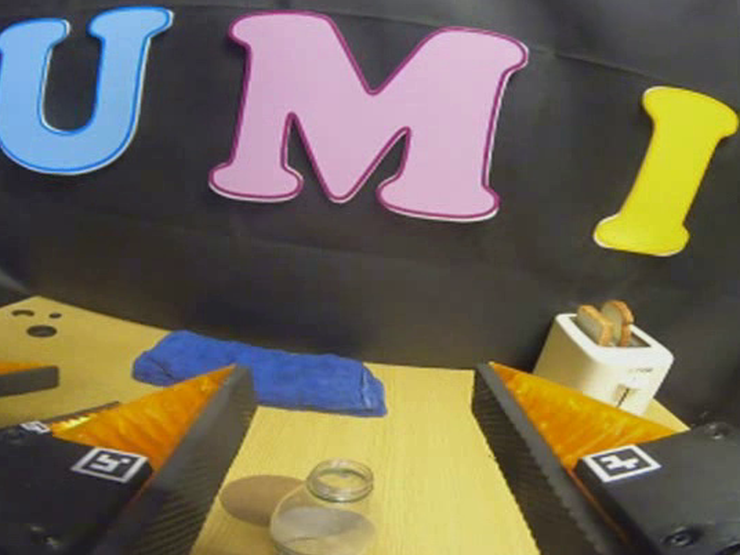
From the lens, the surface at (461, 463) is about 0.517 m away.
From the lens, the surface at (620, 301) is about 0.647 m away.
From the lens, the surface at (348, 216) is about 0.601 m away.
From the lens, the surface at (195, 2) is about 0.469 m away.
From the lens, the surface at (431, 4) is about 0.469 m away.
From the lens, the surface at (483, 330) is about 0.695 m away.
